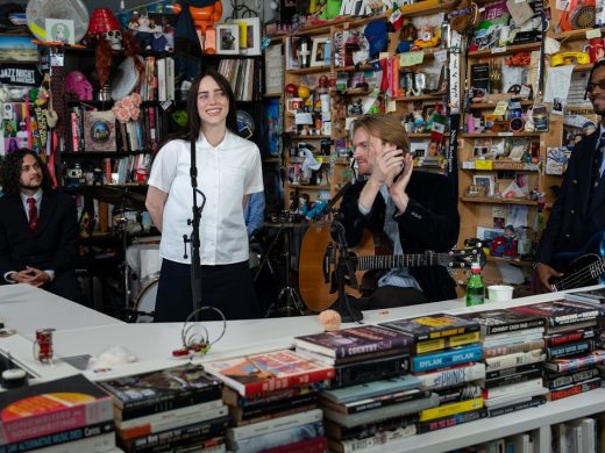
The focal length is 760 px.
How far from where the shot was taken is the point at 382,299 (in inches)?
119

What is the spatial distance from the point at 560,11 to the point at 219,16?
3260 mm

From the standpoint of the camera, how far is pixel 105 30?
6125 millimetres

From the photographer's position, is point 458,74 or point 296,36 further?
point 296,36

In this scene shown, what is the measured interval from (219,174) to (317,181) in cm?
391

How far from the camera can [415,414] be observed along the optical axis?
192cm

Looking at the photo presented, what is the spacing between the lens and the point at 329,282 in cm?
473

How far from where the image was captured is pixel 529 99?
16.4 feet

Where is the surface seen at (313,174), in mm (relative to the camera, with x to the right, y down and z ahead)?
(101, -478, 6987)

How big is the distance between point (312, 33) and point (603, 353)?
5086mm

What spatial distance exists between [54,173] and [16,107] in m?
0.59

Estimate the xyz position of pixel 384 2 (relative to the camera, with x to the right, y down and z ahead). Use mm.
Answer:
(656, -1793, 6078)

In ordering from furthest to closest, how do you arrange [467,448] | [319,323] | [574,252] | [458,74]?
[458,74]
[574,252]
[319,323]
[467,448]

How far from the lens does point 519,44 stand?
499 centimetres

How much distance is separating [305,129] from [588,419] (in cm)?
504

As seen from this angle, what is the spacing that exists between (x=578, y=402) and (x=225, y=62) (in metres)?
5.38

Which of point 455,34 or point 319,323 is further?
point 455,34

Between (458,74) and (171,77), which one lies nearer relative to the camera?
(458,74)

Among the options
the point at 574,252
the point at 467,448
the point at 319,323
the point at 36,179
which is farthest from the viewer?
the point at 36,179

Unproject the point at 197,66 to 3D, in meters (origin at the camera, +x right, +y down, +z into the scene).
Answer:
(-0.93, -1.42, 6.68)

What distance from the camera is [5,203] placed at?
4540 mm

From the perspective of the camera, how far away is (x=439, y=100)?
5.73 metres

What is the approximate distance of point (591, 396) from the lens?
7.47ft
